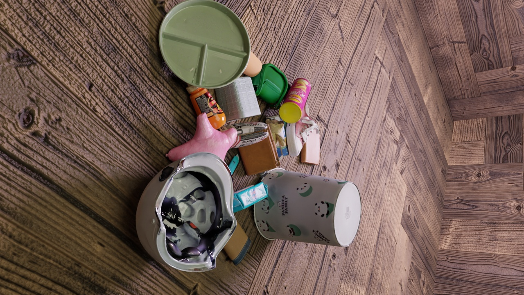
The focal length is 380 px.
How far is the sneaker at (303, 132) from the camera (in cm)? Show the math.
Opposite edges: (306, 103), (290, 155)
Physical span parallel to the image plane ≈ 18.2 cm
Span in pixels = √((306 - 290)² + (155 - 103)²) = 54 px
Depth = focal length × physical span / span in pixels = 380 × 18.2 / 54 = 128.1 cm
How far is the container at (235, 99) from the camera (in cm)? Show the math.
Opposite edges: (237, 78), (248, 117)
Physical span parallel to the image plane ≈ 11.2 cm
Span in pixels = √((248 - 237)² + (117 - 78)²) = 41 px
Depth = focal length × physical span / span in pixels = 380 × 11.2 / 41 = 103.8 cm
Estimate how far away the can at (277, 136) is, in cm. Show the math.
Opposite edges: (272, 116), (287, 155)
Physical span parallel to the image plane ≈ 13.5 cm
Span in pixels = √((287 - 272)² + (155 - 116)²) = 42 px
Depth = focal length × physical span / span in pixels = 380 × 13.5 / 42 = 122.1 cm
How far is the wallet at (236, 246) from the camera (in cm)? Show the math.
Opposite edges: (238, 223), (236, 264)
Physical span parallel to the image plane ≈ 11.5 cm
Span in pixels = √((238 - 236)² + (264 - 223)²) = 41 px
Depth = focal length × physical span / span in pixels = 380 × 11.5 / 41 = 106.6 cm
